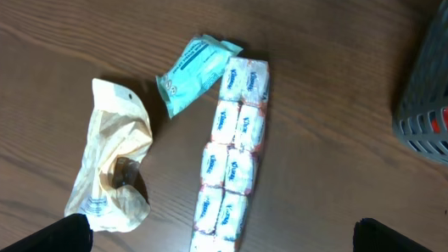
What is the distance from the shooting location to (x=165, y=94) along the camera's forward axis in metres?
0.390

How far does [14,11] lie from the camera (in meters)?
0.458

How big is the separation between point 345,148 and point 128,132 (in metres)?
0.297

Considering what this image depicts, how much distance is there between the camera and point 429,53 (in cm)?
32.9

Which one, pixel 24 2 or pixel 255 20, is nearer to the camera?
pixel 255 20

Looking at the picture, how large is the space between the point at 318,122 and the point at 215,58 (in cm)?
17.0

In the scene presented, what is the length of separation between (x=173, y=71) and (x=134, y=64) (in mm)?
89

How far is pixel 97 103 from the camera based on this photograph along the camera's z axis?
415 mm

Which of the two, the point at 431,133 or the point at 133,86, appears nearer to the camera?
the point at 431,133

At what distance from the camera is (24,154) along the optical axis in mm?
429

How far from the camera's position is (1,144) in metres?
0.435

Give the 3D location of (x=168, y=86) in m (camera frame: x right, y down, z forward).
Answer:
(-0.075, -0.052, 0.372)

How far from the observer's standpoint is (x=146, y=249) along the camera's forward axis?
0.395 metres

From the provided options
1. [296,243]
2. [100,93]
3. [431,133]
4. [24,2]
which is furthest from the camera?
[24,2]

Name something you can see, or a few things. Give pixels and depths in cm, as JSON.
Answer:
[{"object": "teal packet", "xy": [192, 68], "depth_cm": 36.9}, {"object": "yellow bag", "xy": [109, 172], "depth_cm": 36.8}]

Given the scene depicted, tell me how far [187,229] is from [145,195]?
80 mm

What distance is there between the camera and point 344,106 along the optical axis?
0.391m

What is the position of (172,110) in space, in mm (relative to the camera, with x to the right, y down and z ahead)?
(-71, -20, 372)
